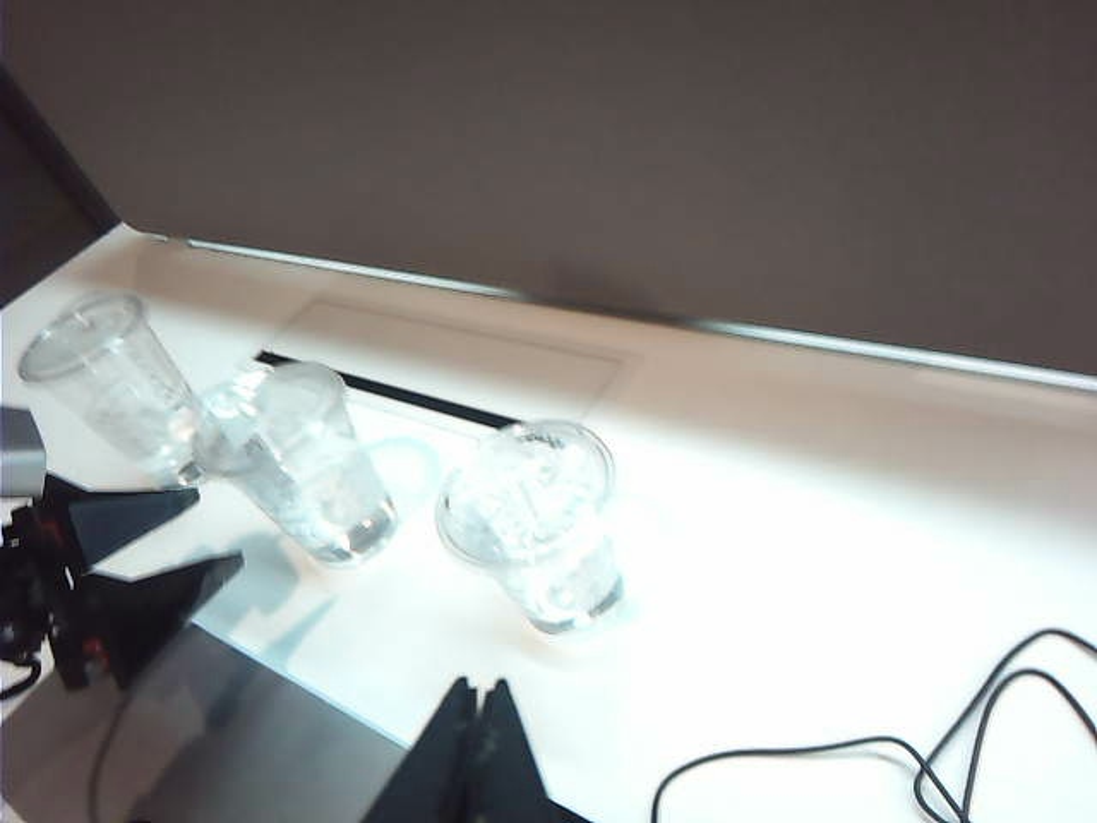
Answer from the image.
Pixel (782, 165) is 157 millimeters above the table.
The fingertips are 302 millimeters off the table.
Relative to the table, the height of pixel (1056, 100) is 195 millimeters.
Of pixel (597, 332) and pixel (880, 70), pixel (597, 332) is lower.
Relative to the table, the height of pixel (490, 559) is 102 millimeters.
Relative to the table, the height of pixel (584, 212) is 113 millimeters.
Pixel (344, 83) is 216 millimeters above the table.
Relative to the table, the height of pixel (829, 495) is 0 millimeters.
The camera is 389 millimeters above the table.
